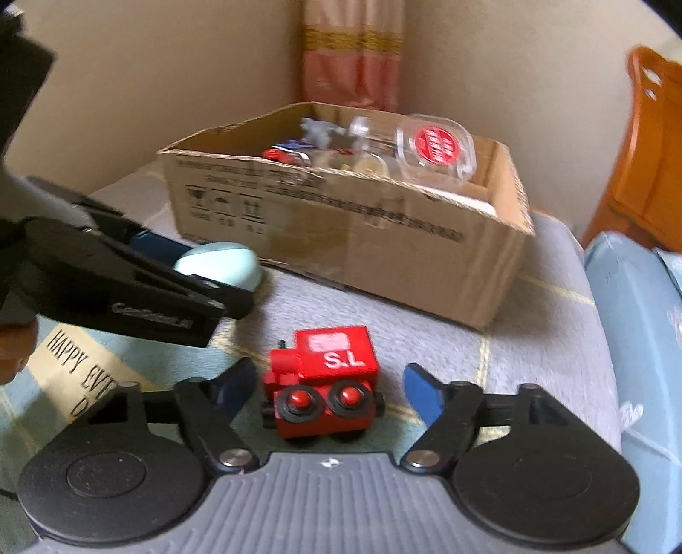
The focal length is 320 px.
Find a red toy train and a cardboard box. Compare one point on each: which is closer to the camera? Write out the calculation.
Red toy train: at (318, 383), depth ≈ 12.1 cm
Cardboard box: at (401, 243), depth ≈ 16.5 cm
Comparison: 12.1 < 16.5
Answer: red toy train
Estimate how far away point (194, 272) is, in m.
0.178
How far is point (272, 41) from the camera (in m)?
0.534
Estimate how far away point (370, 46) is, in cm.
53.5
